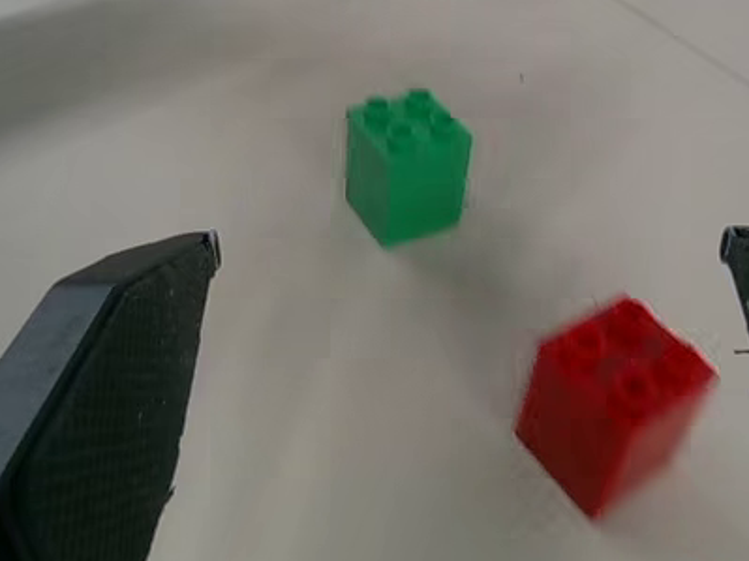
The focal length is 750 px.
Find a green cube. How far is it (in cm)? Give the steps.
Position in the image: (406, 147)
Endpoints: (408, 92), (408, 239)
Apparent span = 239 - 92 = 147 px
Actual span: about 4.8 cm
Depth = focal length * actual span / apparent span = 750 * 4.8 / 147 = 24.5 cm
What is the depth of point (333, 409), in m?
0.20
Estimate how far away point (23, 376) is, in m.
0.06
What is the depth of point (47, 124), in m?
0.28
